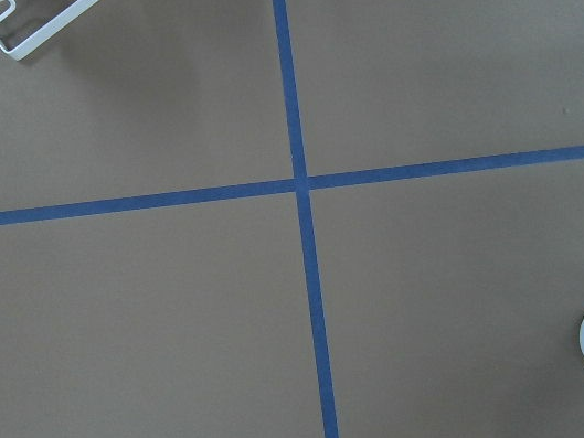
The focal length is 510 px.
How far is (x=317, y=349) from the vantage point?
37.8 cm

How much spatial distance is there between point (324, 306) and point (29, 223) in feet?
0.749

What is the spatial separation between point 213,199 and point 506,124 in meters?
0.228

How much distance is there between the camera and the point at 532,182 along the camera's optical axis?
0.388 meters

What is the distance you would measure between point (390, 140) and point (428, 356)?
16.2cm

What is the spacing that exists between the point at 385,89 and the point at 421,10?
69 millimetres

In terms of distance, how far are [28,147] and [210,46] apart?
0.158 meters

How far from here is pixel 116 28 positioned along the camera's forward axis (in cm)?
39.0

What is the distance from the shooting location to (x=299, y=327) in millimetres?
378

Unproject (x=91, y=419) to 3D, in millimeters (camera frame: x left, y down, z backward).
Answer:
(146, 146, -372)

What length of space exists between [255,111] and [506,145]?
19.1cm

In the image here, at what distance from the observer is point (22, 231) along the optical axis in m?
0.380

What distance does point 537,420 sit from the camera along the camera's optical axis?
1.236ft

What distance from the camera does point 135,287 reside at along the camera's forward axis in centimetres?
37.8

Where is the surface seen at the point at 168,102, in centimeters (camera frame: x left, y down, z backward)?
(9.4, -8.9, -38.7)

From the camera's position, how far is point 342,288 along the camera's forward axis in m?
0.380

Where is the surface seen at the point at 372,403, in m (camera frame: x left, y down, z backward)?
(-0.058, 0.134, -0.376)

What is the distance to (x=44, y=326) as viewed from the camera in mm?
376
